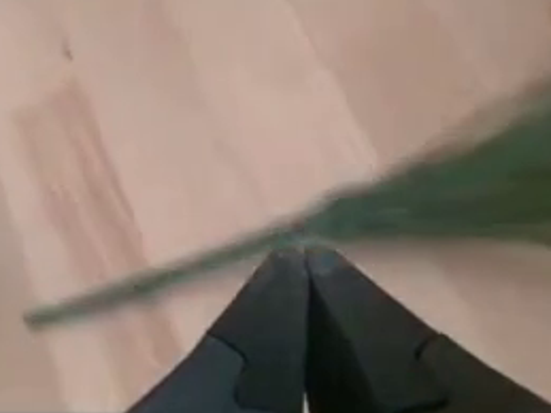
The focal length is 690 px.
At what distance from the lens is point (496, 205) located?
0.226 metres

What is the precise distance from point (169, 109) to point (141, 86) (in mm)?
17

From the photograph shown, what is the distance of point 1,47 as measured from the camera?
0.302 m

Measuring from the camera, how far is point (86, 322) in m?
0.257

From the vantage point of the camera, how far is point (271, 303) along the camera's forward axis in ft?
0.277

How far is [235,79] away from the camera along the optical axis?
0.277 metres

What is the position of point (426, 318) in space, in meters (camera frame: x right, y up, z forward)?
(0.050, -0.037, 0.238)

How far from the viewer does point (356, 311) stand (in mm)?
83

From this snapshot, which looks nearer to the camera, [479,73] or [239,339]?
[239,339]

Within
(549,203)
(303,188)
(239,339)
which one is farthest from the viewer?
(303,188)

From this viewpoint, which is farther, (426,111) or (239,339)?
(426,111)

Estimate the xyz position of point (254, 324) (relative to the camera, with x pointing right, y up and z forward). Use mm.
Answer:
(-3, -13, 78)

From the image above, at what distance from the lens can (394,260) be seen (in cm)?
24.5

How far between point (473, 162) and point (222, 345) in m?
0.168

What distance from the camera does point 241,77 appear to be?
276 millimetres

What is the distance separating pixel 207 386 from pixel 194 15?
247mm

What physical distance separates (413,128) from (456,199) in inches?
1.64

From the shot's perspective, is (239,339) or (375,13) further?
(375,13)

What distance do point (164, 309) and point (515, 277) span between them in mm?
122

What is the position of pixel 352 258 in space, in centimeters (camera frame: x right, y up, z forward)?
(2.7, -1.8, 24.8)

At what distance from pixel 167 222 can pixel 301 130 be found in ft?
0.204

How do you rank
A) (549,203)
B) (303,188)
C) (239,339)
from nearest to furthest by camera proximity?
(239,339), (549,203), (303,188)

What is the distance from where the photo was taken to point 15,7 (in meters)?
0.307
